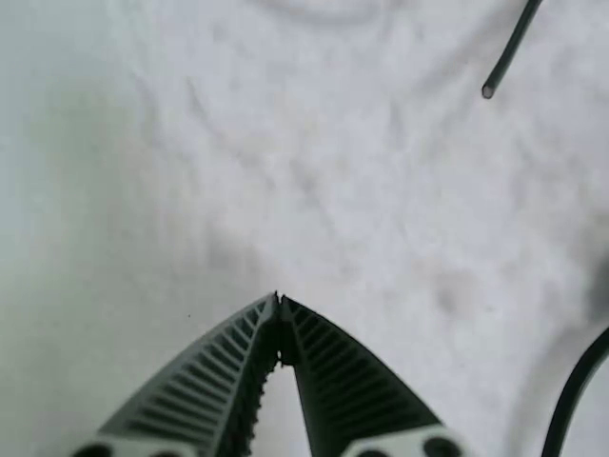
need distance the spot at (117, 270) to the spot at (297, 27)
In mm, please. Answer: About 116 mm, straight-line.
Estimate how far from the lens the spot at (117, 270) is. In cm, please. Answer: I'd estimate 17.2 cm.
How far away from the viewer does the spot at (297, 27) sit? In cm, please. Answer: It's 15.8 cm away.
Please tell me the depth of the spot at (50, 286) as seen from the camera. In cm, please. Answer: About 17.8 cm.
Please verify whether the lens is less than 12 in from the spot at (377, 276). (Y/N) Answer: Y
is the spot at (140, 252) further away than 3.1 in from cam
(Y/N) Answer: Y
